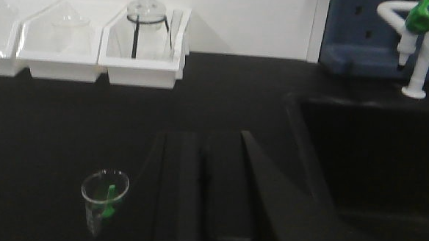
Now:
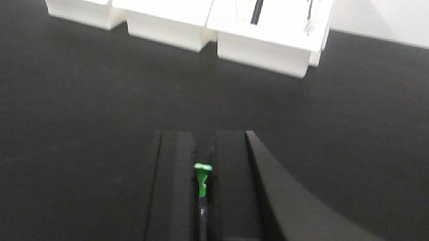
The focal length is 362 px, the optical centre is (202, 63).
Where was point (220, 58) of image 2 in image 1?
[112, 84]
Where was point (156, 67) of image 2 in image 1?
[63, 100]
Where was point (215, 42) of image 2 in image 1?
[106, 73]
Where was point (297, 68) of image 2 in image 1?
[167, 83]
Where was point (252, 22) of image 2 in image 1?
[132, 56]
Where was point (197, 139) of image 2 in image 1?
[104, 143]
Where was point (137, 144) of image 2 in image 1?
[62, 154]
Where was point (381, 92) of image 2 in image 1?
[222, 91]
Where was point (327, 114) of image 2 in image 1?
[189, 111]
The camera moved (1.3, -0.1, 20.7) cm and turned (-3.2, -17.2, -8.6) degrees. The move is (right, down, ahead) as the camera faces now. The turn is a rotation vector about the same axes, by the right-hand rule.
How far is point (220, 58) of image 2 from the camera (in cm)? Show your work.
Match in image 1: (112, 84)
Lens distortion: small
With the camera's turn undone = (112, 84) rotated by (3.2, 17.2, 8.6) degrees = (222, 58)
Disparity in x = 222 - 220 = 2 px, too small to triangulate
Depth ~ 53.4 cm
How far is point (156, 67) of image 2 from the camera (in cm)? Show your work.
Match in image 1: (63, 100)
Lens distortion: small
With the camera's turn undone = (63, 100) rotated by (3.2, 17.2, 8.6) degrees = (176, 66)
Disparity in x = 176 - 156 = 20 px
Pixels from centre = 176 - 202 = -26 px
Depth = (focal length * move right - pixels from centre * move ahead) / disparity = (362 * 1.3 - (-26) * 20.7) / 20 = (470.6 - (-538.2)) / 20 = 1008.8 / 20 = 50.4 cm
